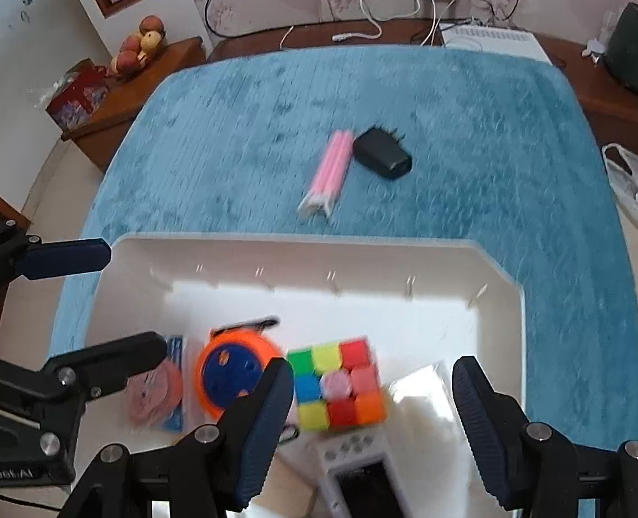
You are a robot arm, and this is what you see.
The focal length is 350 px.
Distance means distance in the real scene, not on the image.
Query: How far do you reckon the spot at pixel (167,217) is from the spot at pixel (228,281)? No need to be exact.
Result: ~13 centimeters
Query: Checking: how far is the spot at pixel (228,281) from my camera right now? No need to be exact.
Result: About 31 centimeters.
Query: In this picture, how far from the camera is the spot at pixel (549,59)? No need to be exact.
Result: 73 centimeters, roughly.
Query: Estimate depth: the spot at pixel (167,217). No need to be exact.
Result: Maybe 37 centimeters.
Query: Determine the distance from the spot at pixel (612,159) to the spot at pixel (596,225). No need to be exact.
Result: Approximately 100 centimeters.
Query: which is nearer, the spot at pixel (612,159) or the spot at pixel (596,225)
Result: I'd say the spot at pixel (596,225).
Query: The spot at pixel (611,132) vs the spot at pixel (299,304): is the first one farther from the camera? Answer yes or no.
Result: Yes.
